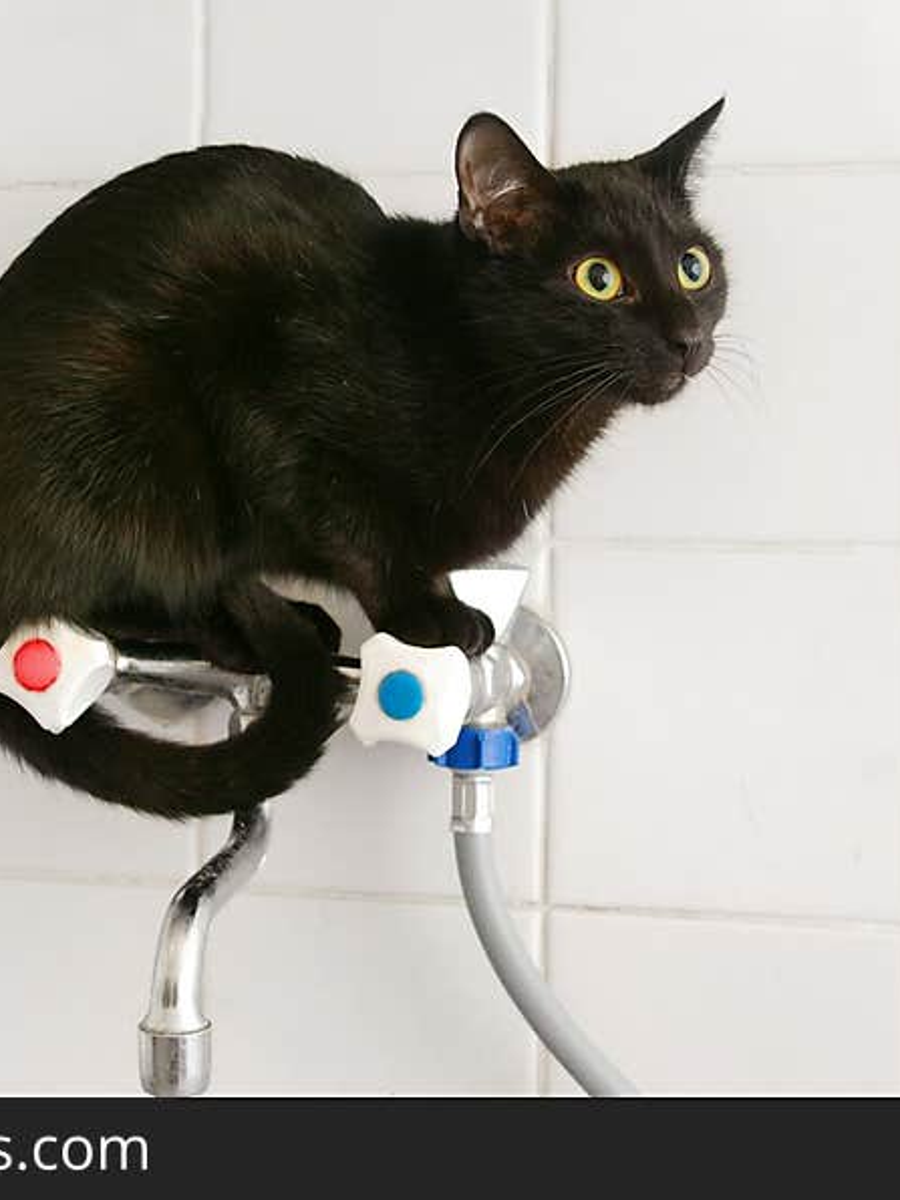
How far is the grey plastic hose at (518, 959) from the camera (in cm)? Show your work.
Edge pixels: (453, 772), (605, 1096)
Actual size ~ 17.9 cm
Size in pixels = sqrt((605 - 453)**2 + (1096 - 772)**2) = 358 px
Focal length ~ 1620 px
Depth = focal length * actual size / size in pixels = 1620 * 17.9 / 358 = 81.0 cm
